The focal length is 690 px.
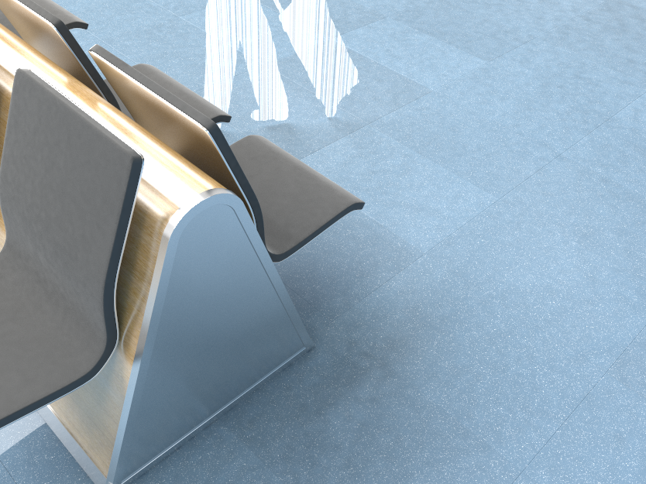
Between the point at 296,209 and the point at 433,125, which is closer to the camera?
the point at 296,209

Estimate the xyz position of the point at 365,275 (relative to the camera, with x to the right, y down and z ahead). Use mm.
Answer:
(153, 118, 2435)

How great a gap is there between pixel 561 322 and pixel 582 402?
0.32 metres

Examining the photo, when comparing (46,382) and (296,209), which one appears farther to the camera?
(296,209)

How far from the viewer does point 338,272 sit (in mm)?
2438

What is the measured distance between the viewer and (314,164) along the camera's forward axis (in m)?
2.92

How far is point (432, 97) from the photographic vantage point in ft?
11.1

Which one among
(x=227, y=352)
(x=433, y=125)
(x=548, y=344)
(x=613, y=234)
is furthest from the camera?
(x=433, y=125)

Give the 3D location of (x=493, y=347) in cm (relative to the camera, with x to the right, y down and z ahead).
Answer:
(55, 34, 222)

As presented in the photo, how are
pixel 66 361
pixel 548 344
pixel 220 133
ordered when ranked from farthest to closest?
1. pixel 548 344
2. pixel 66 361
3. pixel 220 133

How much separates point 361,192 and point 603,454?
1.33 metres

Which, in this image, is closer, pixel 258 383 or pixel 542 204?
pixel 258 383

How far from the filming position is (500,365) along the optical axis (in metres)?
2.16

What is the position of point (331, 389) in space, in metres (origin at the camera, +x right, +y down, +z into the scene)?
(0.02, 0.44, 2.07)

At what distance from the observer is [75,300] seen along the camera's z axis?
5.43ft

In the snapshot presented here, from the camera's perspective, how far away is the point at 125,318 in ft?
5.26

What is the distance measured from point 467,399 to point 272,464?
0.61 m

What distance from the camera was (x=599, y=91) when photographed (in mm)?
3528

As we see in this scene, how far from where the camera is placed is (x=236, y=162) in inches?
63.0

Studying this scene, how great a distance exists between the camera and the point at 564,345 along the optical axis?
88.0 inches

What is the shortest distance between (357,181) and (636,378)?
1.29 metres

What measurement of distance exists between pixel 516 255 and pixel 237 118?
1411 millimetres

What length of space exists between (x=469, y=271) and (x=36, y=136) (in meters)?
1.52
